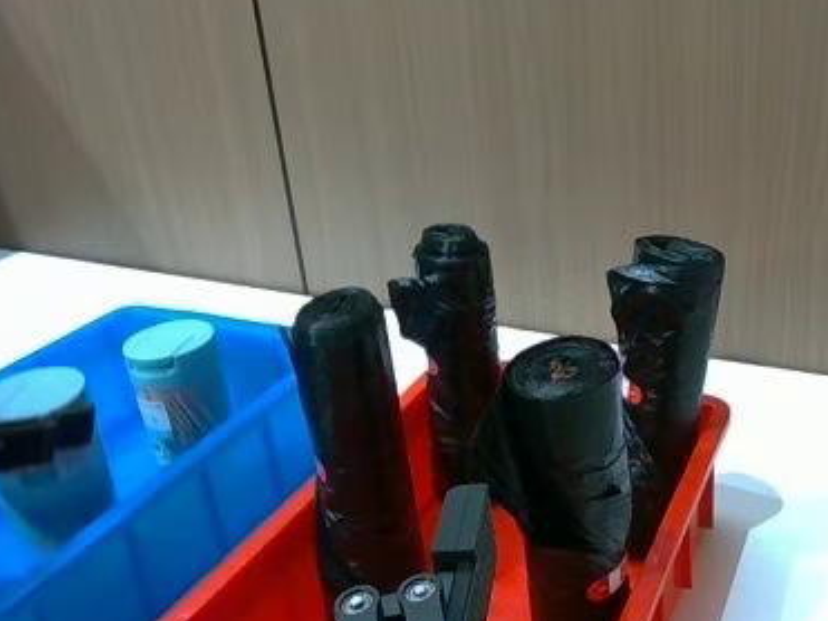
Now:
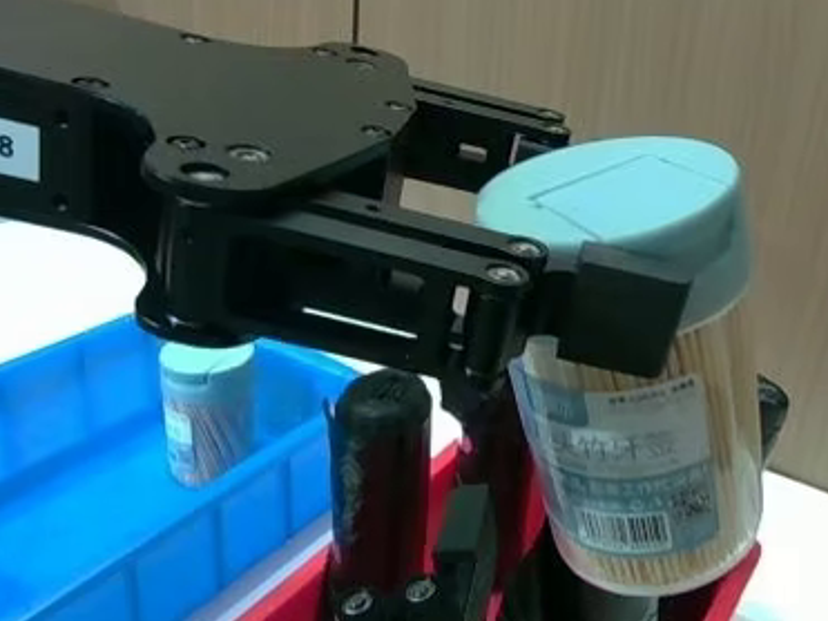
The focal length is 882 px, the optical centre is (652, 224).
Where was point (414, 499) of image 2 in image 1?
[385, 410]
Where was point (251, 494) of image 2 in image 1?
[235, 455]
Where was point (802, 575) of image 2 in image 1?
[781, 443]
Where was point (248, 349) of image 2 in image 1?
[210, 329]
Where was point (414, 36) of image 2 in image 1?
[317, 14]
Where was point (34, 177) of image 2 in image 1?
out of view
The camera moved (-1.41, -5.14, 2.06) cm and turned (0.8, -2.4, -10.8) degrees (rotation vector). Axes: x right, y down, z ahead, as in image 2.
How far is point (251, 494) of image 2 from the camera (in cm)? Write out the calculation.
Same point in image 1: (235, 455)
Lens distortion: small
Corrected for the turn = (235, 455) rotated by (-0.8, 2.4, 10.8) degrees = (242, 386)
Disparity in y = 386 - 494 = -108 px
Pixels from centre = 386 - 224 = 162 px
Depth = (focal length × move down - pixels from centre × move ahead) / disparity = (882 × (-5.14) - 162 × 2.06) / (-108) = (-4533.48 - 333.72) / (-108) = -4867.2 / (-108) = 45.1 cm
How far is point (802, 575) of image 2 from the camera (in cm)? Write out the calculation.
Same point in image 1: (781, 443)
Lens distortion: small
Corrected for the turn = (781, 443) rotated by (-0.8, 2.4, 10.8) degrees = (774, 481)
Disparity in y = 481 - 575 = -94 px
Pixels from centre = 481 - 224 = 257 px
Depth = (focal length × move down - pixels from centre × move ahead) / disparity = (882 × (-5.14) - 257 × 2.06) / (-94) = (-4533.48 - 529.42) / (-94) = -5062.9 / (-94) = 53.9 cm
